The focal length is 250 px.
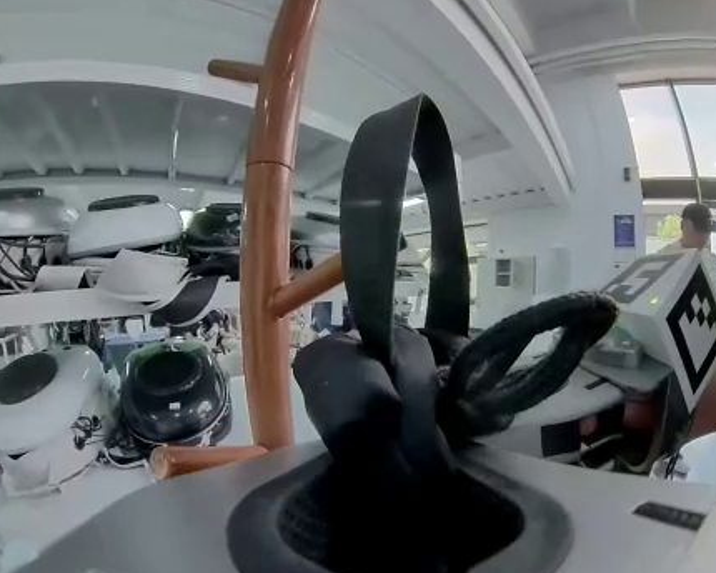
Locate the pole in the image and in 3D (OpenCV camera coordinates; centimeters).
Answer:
(273, 220), at (-5.5, -4.3, 16.4)

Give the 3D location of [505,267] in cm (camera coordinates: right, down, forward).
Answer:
(223.1, -33.4, 344.7)

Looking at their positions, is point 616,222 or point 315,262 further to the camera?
point 616,222

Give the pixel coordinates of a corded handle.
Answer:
[528, 348]

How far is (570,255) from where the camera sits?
9.770 ft

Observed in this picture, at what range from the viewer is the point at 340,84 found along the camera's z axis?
1.688 metres

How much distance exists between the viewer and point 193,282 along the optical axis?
17.86 inches

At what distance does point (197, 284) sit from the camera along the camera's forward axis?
45.3cm

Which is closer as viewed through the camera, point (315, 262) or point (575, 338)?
point (575, 338)

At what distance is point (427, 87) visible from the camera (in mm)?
1653

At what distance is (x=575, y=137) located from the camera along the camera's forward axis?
272.6 cm

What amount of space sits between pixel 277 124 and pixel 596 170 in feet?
14.920

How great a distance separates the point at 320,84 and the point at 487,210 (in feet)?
10.866

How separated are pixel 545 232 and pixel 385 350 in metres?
4.325

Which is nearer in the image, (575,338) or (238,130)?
(575,338)

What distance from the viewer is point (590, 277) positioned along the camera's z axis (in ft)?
9.097

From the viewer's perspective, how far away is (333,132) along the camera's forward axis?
0.659 metres

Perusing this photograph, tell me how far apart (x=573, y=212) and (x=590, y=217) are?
0.261 m

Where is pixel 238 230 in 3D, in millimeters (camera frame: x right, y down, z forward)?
(-306, -145, 631)
